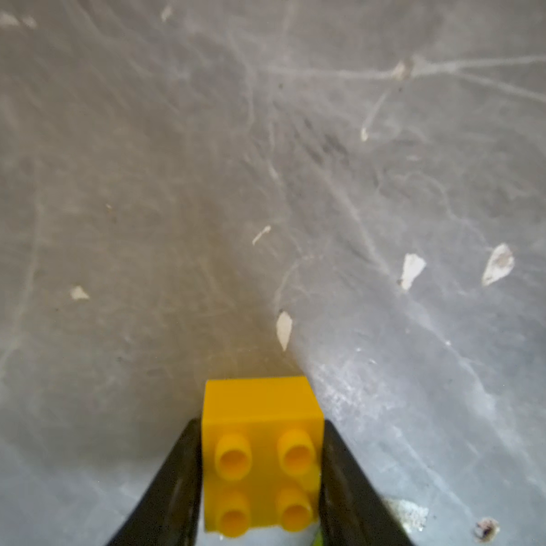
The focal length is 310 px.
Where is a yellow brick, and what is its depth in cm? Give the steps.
Location: (262, 423)
Edges: (203, 458), (320, 455)
Apparent span = √((320 - 203)² + (458 - 455)²) = 117 px
True span ≈ 3.1 cm
Depth = focal length · true span / apparent span = 310 · 3.1 / 117 = 8.2 cm
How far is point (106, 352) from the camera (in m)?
0.090
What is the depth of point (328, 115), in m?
0.084
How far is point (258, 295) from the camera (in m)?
0.091
